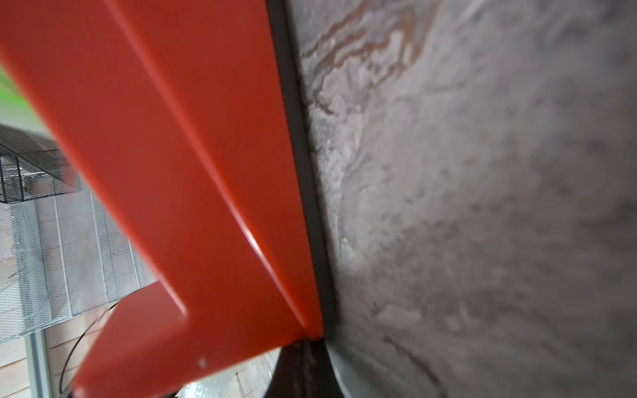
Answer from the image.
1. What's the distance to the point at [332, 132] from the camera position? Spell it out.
Six centimetres
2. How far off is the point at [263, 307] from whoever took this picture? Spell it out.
Six centimetres
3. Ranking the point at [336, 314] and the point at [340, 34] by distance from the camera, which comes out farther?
The point at [336, 314]
